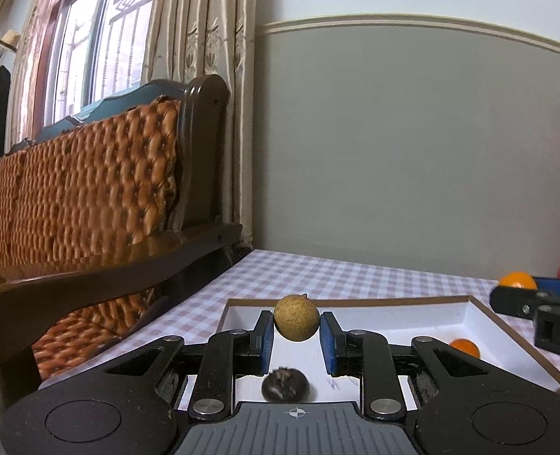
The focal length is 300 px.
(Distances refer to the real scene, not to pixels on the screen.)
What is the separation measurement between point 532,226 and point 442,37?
0.46 metres

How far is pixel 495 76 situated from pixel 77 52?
205.5cm

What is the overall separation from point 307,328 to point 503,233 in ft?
1.97

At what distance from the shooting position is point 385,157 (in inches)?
23.59

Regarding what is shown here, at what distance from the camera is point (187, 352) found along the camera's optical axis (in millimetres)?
91

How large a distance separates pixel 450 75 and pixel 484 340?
52.0 centimetres

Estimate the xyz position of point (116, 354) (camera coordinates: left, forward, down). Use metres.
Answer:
(0.197, 0.298, 0.146)

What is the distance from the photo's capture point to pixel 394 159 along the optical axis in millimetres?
592

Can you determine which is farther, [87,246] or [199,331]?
[87,246]

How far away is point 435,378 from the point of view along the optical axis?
64 millimetres

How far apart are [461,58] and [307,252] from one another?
1.899ft

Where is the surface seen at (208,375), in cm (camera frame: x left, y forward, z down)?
(2.0, 7.2, 3.9)

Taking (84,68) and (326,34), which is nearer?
(326,34)

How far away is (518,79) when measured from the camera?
0.44 metres

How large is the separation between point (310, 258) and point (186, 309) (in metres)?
0.31

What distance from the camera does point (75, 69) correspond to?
1.34m

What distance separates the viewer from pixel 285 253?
2.191ft

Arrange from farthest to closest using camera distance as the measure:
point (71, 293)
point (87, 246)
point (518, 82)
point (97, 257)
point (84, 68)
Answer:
point (84, 68) → point (87, 246) → point (518, 82) → point (97, 257) → point (71, 293)

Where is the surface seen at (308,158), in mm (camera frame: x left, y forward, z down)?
(-64, 665, -156)

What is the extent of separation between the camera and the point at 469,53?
1.557 ft

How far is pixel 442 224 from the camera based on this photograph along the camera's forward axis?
57.4 centimetres

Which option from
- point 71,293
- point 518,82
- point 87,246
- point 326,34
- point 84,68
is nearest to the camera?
point 71,293

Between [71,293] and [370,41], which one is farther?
[370,41]
